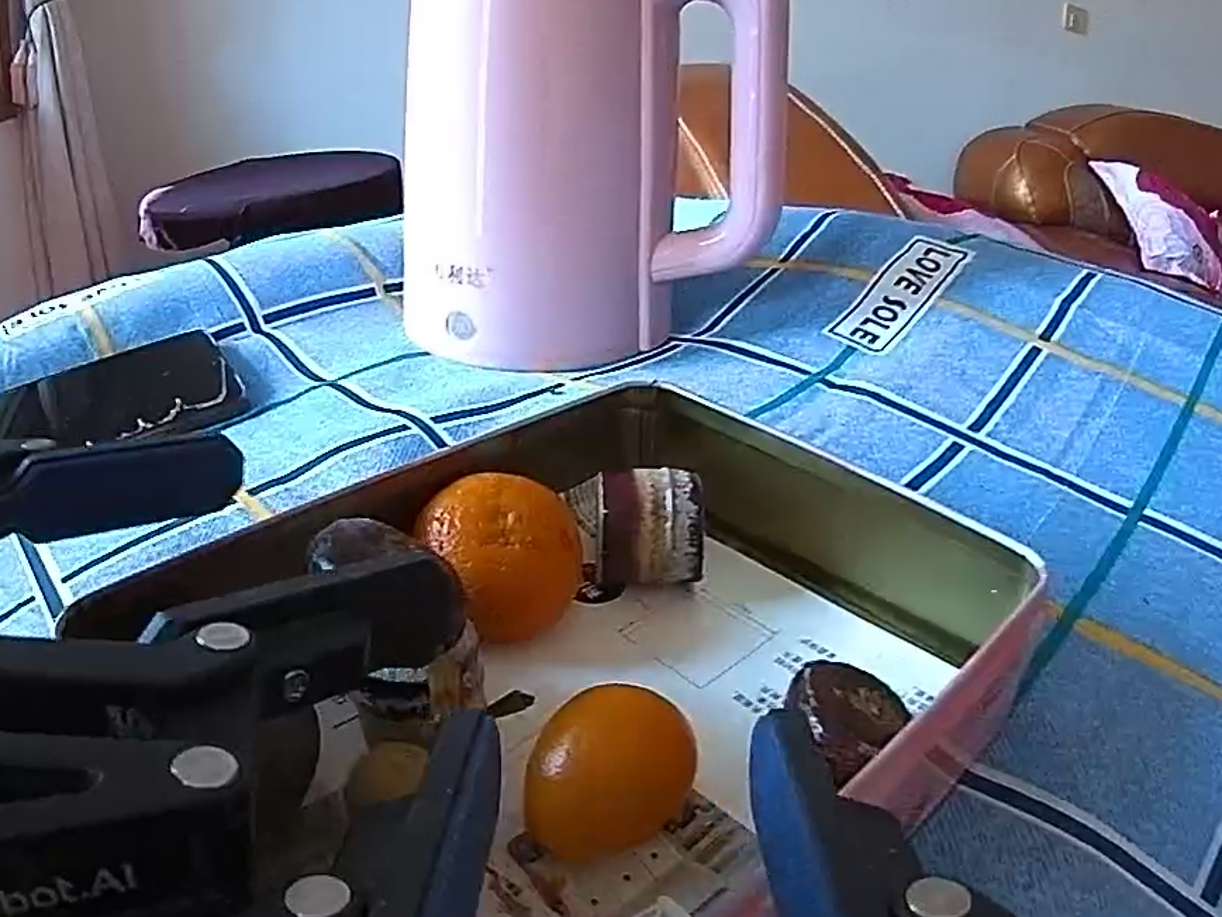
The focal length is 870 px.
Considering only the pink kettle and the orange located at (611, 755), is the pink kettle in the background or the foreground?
the background

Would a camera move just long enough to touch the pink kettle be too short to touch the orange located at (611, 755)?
no

